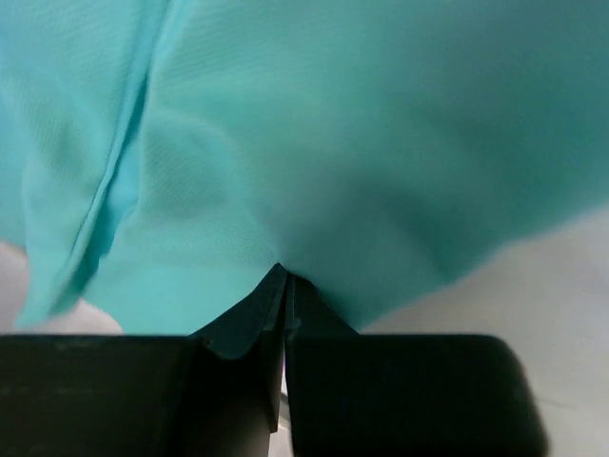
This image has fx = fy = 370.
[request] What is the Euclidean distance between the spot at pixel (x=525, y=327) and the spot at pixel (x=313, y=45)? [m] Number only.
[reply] 0.109
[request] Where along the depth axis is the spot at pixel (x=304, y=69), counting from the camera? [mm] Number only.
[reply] 104
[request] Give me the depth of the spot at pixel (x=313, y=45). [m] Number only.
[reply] 0.099
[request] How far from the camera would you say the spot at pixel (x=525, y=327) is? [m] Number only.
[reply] 0.120
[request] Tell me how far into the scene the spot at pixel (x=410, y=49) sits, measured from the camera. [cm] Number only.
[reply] 9.1
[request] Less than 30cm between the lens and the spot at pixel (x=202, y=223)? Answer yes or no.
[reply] Yes.
